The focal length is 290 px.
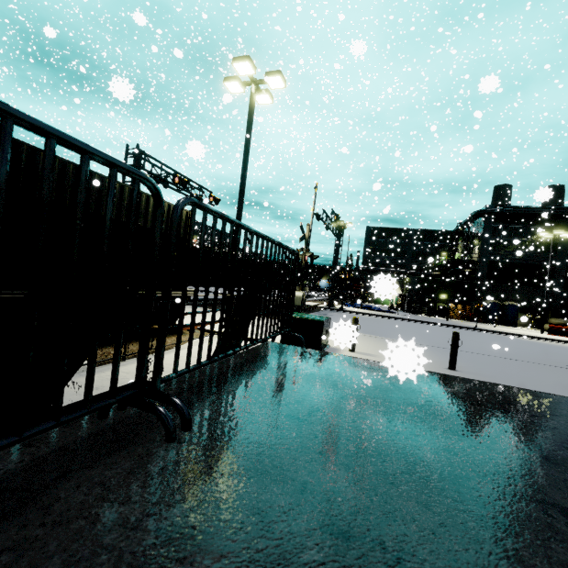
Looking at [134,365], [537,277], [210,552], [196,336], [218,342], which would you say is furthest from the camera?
[537,277]

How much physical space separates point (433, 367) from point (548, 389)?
2.86m

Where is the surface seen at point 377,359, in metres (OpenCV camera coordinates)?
(2.98, 2.41, 9.30)

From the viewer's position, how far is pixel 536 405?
2033 mm

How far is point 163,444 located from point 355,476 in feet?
2.32

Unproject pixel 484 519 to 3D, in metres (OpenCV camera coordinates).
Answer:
(0.61, 0.72, 0.89)

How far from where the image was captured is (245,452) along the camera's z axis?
1.10 m

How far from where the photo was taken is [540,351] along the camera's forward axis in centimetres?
1735

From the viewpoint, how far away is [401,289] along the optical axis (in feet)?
183

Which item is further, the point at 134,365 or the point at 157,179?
the point at 157,179

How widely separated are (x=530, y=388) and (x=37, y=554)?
34.4 feet

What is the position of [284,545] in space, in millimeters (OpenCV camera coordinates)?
(2, 652, 731)

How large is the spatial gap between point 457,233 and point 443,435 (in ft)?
179

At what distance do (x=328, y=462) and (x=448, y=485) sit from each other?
422mm

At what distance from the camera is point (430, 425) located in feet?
4.98

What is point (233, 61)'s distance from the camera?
10522 millimetres

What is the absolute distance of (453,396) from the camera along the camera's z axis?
79.2 inches

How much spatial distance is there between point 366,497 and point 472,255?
4930 cm

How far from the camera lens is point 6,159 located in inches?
27.3

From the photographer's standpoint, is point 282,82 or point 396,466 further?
point 282,82

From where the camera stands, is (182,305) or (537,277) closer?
(182,305)

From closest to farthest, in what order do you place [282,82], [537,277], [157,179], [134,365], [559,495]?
[559,495]
[134,365]
[282,82]
[157,179]
[537,277]

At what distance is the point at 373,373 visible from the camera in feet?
7.71
